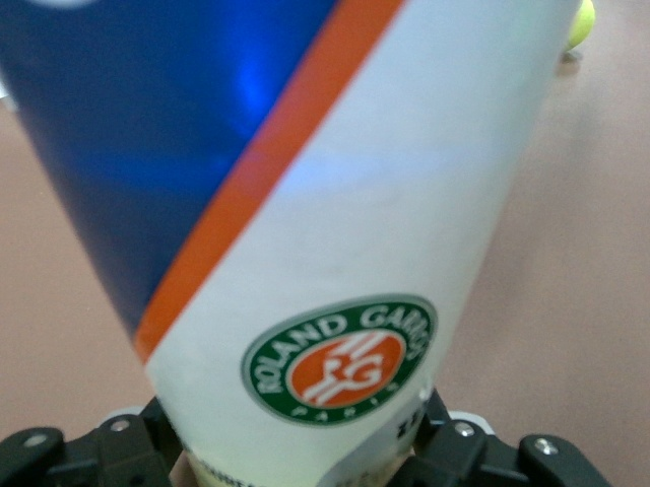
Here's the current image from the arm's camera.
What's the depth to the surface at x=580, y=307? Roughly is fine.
214 mm
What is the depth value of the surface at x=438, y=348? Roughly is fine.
150 mm
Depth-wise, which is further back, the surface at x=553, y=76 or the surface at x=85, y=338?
the surface at x=553, y=76
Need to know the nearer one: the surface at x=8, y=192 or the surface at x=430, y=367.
the surface at x=430, y=367
